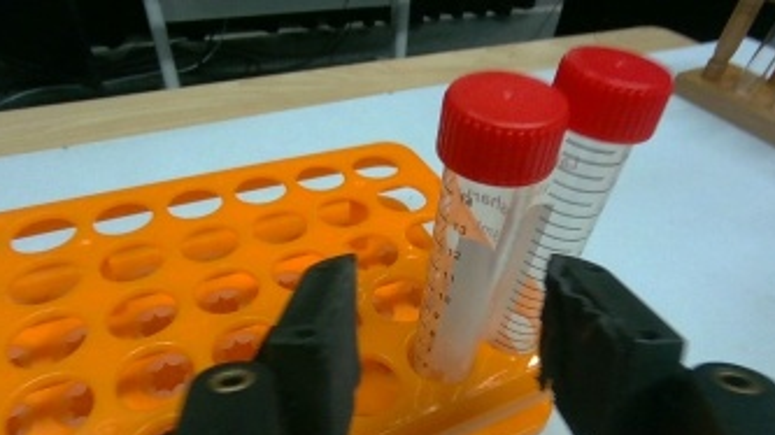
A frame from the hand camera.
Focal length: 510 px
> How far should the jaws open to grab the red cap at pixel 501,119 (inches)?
roughly 0.8 inches
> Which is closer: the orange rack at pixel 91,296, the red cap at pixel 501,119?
the red cap
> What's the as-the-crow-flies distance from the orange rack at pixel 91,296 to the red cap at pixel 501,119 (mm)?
roughly 122 millimeters
